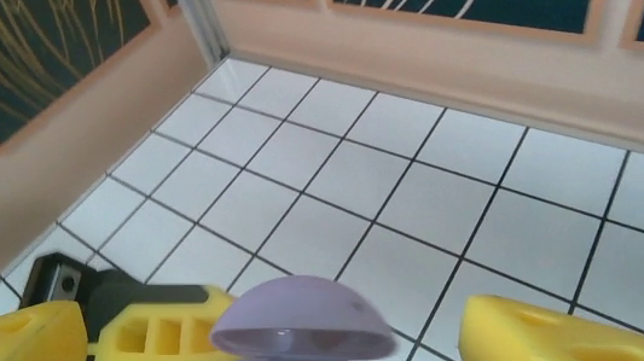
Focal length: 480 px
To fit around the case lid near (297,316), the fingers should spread 2 centimetres.
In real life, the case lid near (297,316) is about 4 centimetres long.
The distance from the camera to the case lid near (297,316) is 11 centimetres.
